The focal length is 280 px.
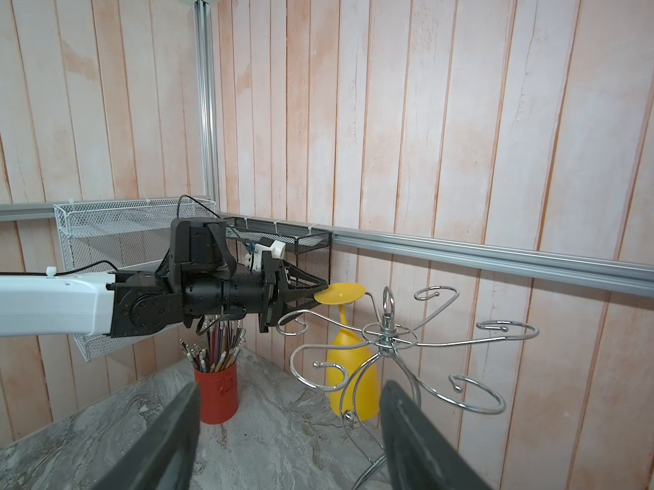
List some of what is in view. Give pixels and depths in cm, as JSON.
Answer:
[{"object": "rack", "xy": [387, 335], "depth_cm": 30.0}]

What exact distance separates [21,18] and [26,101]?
0.149m

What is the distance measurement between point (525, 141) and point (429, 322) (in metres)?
0.310

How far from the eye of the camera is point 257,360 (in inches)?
30.38

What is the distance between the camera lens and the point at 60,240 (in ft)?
1.674

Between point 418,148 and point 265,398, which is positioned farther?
point 265,398

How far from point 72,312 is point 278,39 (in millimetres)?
671

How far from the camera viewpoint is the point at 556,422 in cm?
45.8

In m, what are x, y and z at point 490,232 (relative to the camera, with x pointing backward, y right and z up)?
(-0.472, 0.252, 0.019)

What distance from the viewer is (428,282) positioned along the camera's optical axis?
53.4 cm

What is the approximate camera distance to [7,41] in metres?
0.444

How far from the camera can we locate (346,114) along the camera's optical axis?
0.579 m

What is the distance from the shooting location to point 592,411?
43.6cm

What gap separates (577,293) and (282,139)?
60.2cm

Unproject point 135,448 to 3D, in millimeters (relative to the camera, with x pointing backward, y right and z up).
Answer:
(-62, -47, -47)

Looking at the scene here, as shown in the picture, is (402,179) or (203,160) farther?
(203,160)

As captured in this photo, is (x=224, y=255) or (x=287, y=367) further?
(x=287, y=367)

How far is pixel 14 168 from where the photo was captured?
470 mm
